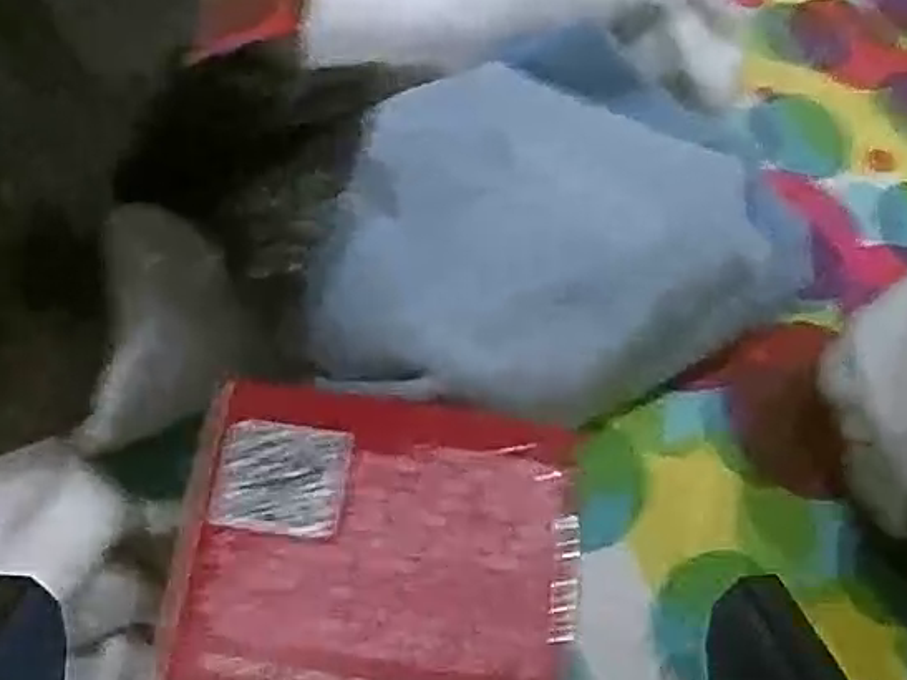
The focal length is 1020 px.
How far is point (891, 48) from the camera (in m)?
0.232
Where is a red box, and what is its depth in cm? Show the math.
Position in the image: (380, 559)
Edge pixels: (179, 547), (574, 601)
Size in the image = sqrt((574 - 179)**2 + (601 - 547)**2) = 399 px
Actual size ~ 4.5 cm
Distance = focal length * actual size / size in the image = 1020 * 4.5 / 399 = 11.5 cm
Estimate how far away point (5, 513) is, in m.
0.125
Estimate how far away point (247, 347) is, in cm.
12.9
